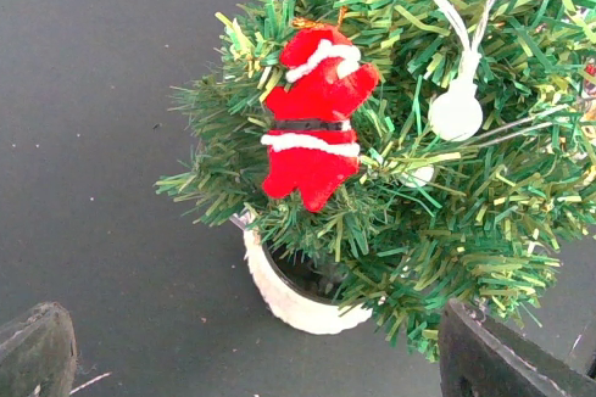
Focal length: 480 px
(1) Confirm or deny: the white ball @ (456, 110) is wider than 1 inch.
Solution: no
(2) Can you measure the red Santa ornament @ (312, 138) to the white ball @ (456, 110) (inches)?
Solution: Straight line: 1.7 inches.
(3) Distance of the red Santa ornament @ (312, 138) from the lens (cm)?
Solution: About 14.6 centimeters.
